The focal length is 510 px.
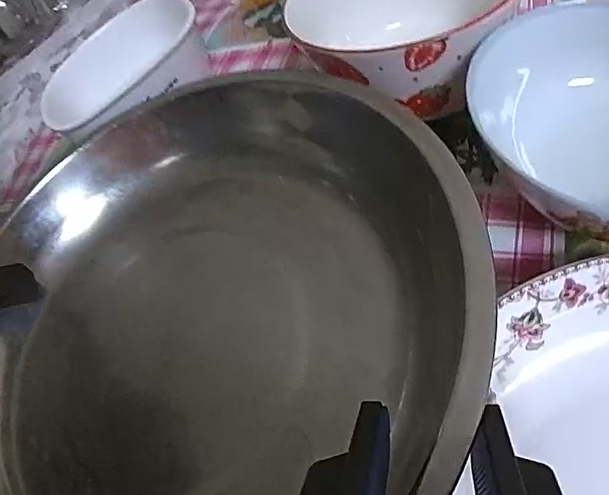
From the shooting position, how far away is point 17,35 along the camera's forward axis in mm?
553

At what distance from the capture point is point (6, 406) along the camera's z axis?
0.658 feet

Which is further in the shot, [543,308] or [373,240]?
[373,240]

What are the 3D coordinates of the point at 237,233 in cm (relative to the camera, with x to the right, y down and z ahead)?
(-2.7, -0.6, 20.5)

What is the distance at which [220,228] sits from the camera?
210 millimetres

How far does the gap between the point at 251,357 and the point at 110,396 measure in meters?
0.068

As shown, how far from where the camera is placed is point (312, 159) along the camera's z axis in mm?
196

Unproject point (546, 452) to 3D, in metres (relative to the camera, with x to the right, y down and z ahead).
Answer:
(0.076, 0.067, 0.143)

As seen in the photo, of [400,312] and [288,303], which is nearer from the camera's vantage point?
[400,312]

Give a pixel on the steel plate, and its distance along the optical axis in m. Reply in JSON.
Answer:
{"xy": [212, 296], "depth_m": 0.197}

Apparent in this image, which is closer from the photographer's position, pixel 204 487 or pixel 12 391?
pixel 204 487

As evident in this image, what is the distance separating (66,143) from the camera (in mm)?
371

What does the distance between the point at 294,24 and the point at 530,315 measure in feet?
0.548

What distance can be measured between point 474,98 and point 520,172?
0.037 m

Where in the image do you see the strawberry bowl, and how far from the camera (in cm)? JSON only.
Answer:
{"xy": [404, 17], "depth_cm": 27.0}

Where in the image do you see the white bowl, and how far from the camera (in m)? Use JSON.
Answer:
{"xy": [124, 67], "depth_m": 0.336}

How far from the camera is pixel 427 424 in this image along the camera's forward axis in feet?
0.426

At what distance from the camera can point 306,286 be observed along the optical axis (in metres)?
0.182

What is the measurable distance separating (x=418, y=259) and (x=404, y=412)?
0.156 feet

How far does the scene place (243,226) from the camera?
0.205 metres
